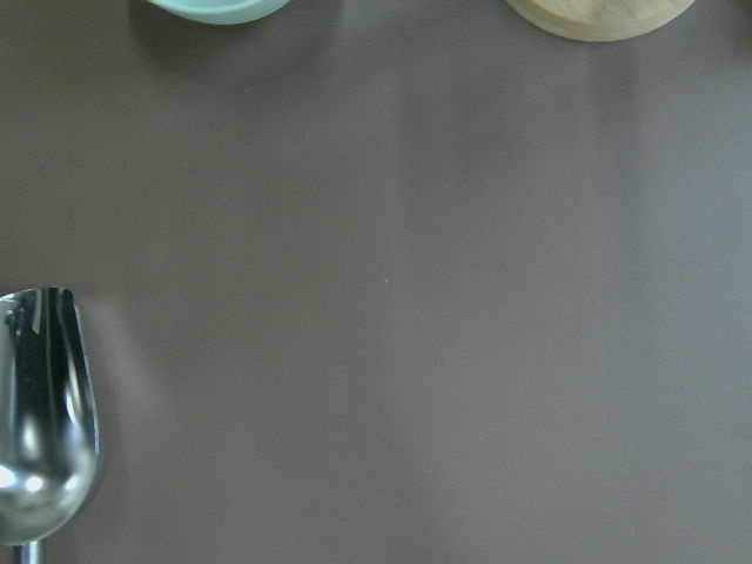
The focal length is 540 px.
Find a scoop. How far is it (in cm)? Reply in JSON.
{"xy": [51, 451], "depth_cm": 34.2}
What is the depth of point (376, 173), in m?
0.33
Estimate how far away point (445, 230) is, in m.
0.33
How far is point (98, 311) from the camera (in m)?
0.35
